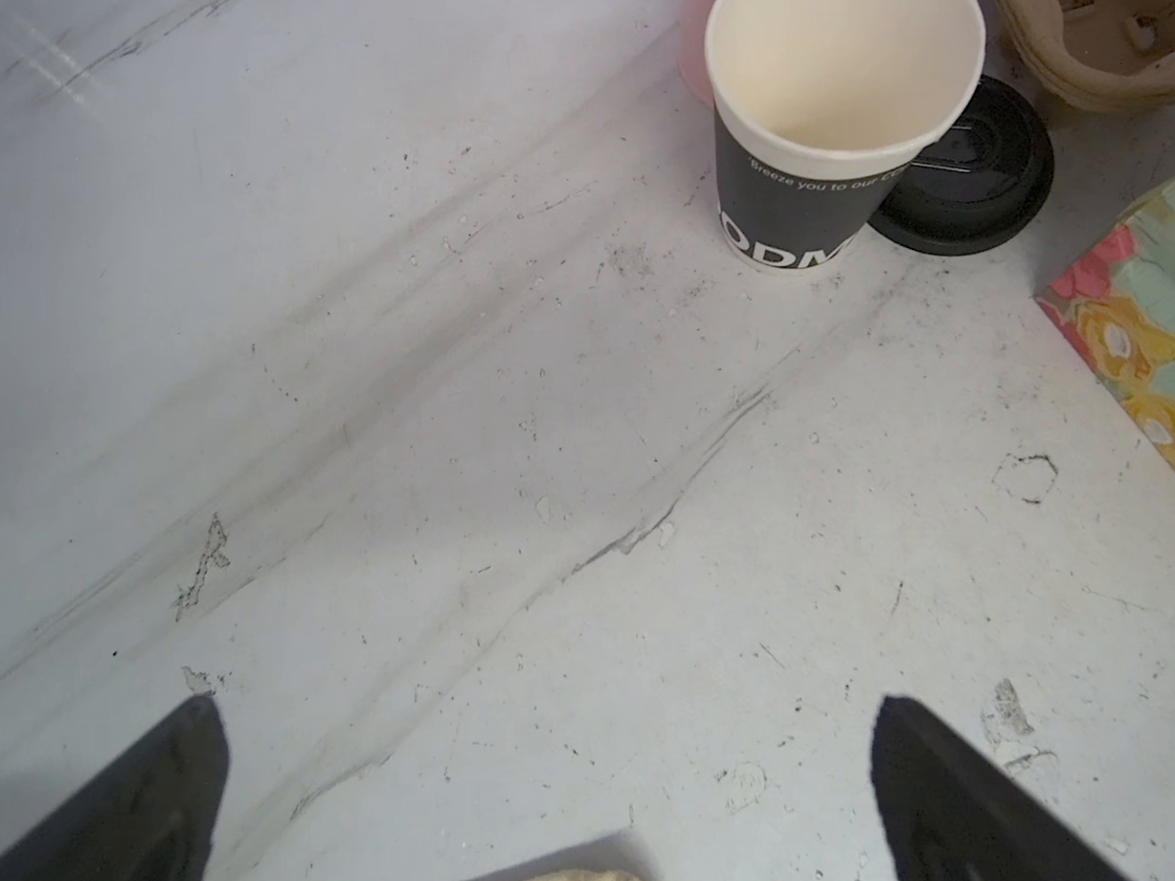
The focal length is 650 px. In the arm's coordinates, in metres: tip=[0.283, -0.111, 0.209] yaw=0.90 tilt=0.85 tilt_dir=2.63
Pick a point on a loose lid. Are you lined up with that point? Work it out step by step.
Loose lid: pixel (976, 183)
Going straight down, the gripper lands at: (630, 673)
Error right in the picture ≈ 0.166 m
Error up in the picture ≈ 0.191 m
Picture right, in the arm's axes = (cos(yaw), sin(yaw)) = (cos(0.90), sin(0.90)) = (0.622, 0.783)
Picture up, in the arm's axes = (-sin(yaw), cos(yaw)) = (-0.783, 0.622)
Move = error right · picture right + error up · picture up = 0.166 · (0.622, 0.783) + 0.191 · (-0.783, 0.622) = (-0.046, 0.249) m
Goal = tip + move = (0.283, -0.111) + (-0.046, 0.249) = (0.237, 0.138) m
Length of the move = √((-0.046)² + 0.249²) = 0.253 m
Lined up (within 0.02 m)? 0.253 ≥ 0.02, so no
